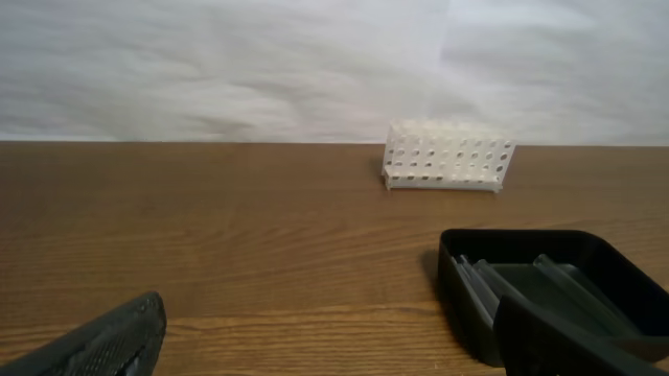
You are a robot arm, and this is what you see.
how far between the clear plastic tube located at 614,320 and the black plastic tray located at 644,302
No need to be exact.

Approx. 1 inch.

